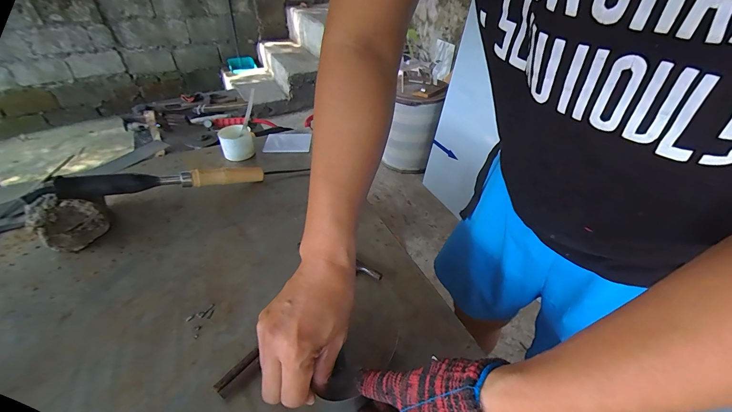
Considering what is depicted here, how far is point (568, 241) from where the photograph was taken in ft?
1.148

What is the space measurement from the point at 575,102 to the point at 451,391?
212mm

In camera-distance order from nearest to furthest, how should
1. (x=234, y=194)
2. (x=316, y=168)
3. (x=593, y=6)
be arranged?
(x=593, y=6), (x=316, y=168), (x=234, y=194)

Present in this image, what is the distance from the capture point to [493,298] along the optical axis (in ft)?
1.935

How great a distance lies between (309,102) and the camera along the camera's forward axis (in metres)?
2.822

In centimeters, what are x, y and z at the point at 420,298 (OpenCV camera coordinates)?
(7.1, 12.0, 42.9)

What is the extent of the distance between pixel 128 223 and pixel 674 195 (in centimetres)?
67.6

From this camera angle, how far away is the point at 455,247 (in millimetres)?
677

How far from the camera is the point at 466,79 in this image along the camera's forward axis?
1.509 m

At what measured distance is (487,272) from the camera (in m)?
0.578

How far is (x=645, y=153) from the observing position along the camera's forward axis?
0.665 feet

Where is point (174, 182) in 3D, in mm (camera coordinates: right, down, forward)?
(-321, -39, 549)

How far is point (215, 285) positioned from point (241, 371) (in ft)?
0.448

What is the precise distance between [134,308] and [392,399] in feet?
1.159

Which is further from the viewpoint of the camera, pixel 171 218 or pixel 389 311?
pixel 171 218

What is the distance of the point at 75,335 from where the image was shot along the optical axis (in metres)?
0.389

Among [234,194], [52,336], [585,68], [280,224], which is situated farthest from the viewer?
[234,194]

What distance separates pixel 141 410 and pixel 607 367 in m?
0.406

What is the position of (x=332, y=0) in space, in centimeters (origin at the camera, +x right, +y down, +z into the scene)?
(-3.2, -19.8, 31.7)

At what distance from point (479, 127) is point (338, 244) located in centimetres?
139.6

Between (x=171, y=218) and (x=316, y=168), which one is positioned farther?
(x=171, y=218)

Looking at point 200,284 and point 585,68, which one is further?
point 200,284

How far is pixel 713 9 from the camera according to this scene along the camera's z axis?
14.7 cm
